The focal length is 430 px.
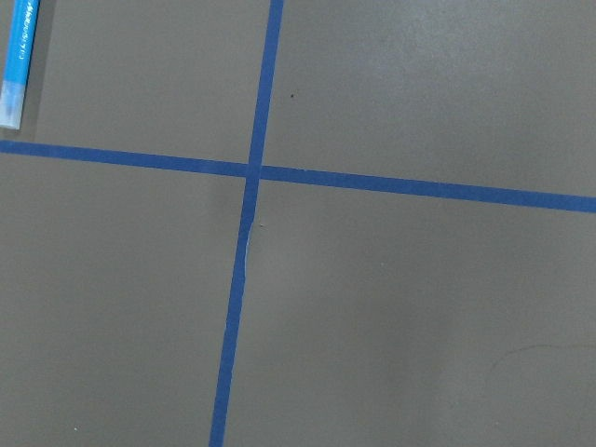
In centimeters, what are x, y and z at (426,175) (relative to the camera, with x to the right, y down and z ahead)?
(8.8, -3.2, 29.3)

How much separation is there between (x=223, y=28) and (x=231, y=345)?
0.761ft

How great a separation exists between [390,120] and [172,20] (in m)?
0.181

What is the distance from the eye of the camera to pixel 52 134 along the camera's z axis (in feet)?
1.095

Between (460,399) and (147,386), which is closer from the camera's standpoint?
(460,399)

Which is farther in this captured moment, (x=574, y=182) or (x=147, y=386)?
(x=147, y=386)

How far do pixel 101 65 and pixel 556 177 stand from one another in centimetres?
33.7

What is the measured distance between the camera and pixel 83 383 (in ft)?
1.039

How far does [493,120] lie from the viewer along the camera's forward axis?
11.39 inches

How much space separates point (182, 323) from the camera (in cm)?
31.0

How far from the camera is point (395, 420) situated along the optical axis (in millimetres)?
285

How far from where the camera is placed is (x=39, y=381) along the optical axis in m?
0.321

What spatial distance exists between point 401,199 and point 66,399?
0.930 feet

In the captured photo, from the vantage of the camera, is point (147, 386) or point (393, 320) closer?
point (393, 320)

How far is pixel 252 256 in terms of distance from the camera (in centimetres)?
30.6

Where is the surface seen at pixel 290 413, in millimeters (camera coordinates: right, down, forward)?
(-5, 131, 295)

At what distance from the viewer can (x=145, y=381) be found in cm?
31.0

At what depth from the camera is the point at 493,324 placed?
0.922 feet

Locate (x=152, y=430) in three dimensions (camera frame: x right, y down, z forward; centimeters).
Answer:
(-10.3, 14.8, 30.7)

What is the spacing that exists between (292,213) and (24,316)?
0.720 feet

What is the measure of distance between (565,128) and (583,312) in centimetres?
12.0
